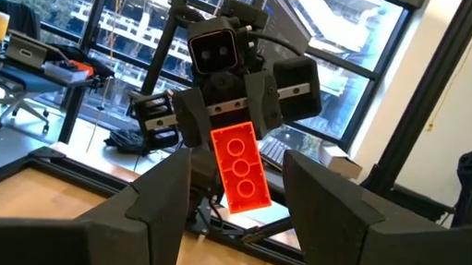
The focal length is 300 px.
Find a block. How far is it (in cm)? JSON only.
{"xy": [241, 166], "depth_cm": 24.6}
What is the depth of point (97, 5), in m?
3.38
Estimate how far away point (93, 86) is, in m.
2.27
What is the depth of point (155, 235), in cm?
6.3
